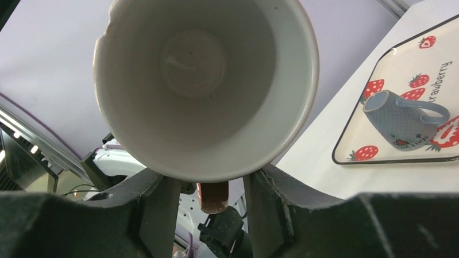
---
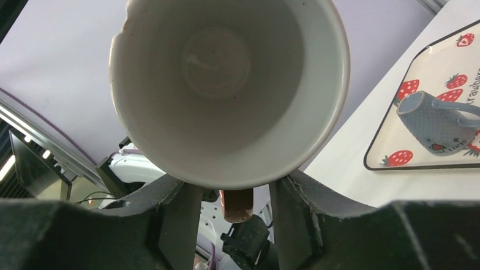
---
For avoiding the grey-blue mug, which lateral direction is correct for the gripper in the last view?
left
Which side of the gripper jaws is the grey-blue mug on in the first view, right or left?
right
